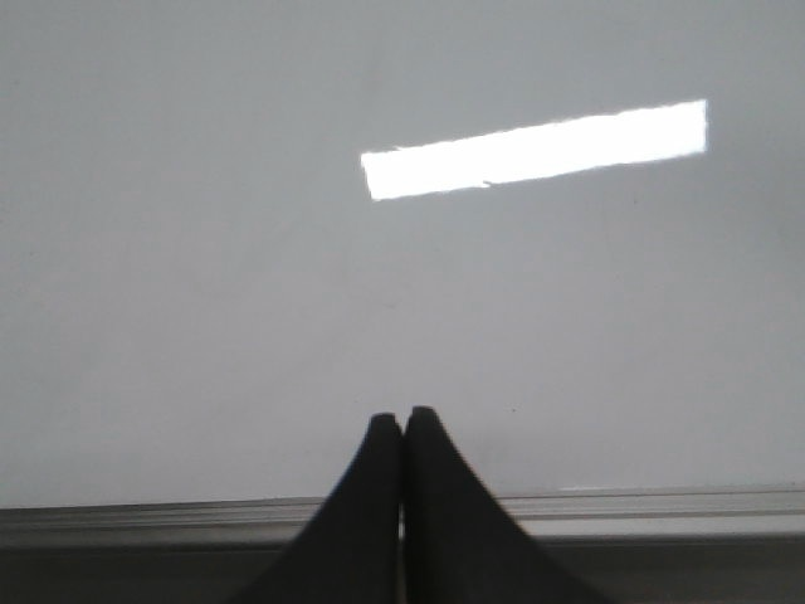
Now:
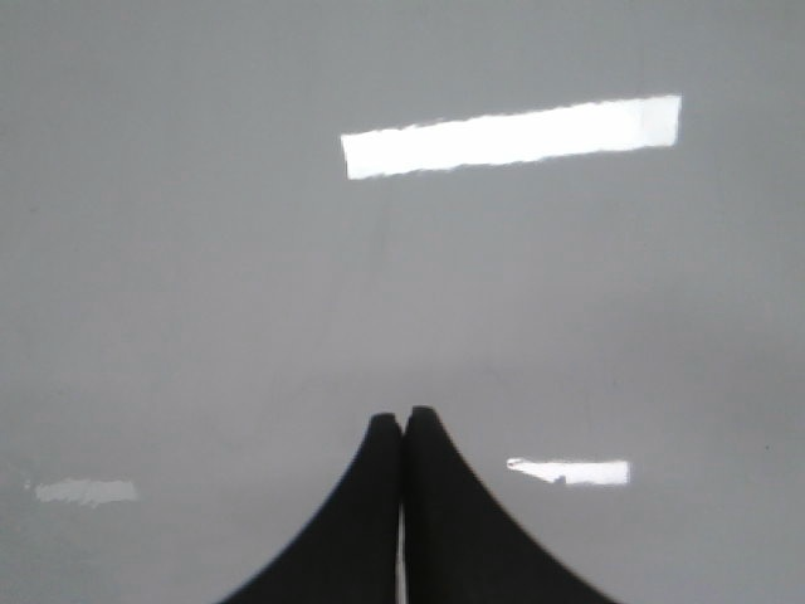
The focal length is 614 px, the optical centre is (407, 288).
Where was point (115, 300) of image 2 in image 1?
[96, 158]
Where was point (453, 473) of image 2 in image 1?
on the gripper
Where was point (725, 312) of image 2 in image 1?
[760, 120]
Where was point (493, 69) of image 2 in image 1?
out of view
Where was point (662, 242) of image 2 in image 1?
[684, 55]
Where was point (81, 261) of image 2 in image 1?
[63, 123]
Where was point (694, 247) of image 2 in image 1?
[721, 57]
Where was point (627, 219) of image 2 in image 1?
[643, 35]
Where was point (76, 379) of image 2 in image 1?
[52, 238]
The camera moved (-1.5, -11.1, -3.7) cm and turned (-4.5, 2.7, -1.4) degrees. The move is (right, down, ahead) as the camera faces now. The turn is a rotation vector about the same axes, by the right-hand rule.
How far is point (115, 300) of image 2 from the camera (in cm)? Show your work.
Match in image 1: (96, 158)
Lens distortion: small
With the camera's turn undone = (96, 158) rotated by (4.5, -2.7, 1.4) degrees = (56, 94)
Disparity in y = 94 − 300 = -206 px
Pixels from centre = 94 − 288 = -194 px
Depth = (focal length × move down − pixels from centre × move ahead) / disparity = (614 × (-11.1) − (-194) × (-3.7)) / (-206) = (-6815.4 − 717.8) / (-206) = -7533.2 / (-206) = 36.6 cm
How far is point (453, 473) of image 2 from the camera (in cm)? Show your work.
Match in image 1: it moves with the camera, so can't triangulate
Estimated depth ≈ 9.0 cm
